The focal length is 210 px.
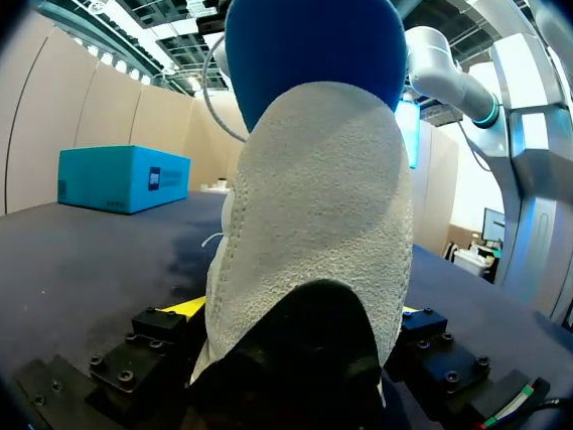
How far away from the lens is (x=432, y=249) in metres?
2.330

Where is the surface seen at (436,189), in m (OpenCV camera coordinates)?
(1.878, -0.325, 2.183)

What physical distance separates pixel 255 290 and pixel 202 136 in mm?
2672

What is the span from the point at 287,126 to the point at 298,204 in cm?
2.7

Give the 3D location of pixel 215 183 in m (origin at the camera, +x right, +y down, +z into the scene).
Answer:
(-0.822, -0.360, 2.340)

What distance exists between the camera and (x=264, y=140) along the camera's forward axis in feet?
0.217

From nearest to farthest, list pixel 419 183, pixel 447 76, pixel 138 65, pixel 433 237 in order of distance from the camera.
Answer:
pixel 447 76 < pixel 419 183 < pixel 433 237 < pixel 138 65

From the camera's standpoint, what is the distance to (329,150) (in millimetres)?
64

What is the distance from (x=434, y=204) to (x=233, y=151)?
99.56 inches

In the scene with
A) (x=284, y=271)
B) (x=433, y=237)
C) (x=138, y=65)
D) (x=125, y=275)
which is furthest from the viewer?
(x=138, y=65)

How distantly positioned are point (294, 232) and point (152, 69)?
608.5cm

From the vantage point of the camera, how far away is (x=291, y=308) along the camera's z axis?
54 millimetres

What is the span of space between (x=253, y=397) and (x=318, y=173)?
65 millimetres

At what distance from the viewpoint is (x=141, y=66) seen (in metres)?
3.320

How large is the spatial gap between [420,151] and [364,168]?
8.540 ft

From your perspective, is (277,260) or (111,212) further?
(111,212)

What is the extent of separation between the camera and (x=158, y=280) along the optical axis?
16.1 centimetres

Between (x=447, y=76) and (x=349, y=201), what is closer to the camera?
(x=349, y=201)

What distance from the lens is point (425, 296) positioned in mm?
190

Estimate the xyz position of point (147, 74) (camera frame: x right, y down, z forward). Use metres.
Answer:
(-3.458, -3.496, 3.554)

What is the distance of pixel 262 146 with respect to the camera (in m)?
0.066

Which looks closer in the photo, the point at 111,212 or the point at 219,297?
the point at 219,297

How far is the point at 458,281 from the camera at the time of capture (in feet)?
0.752
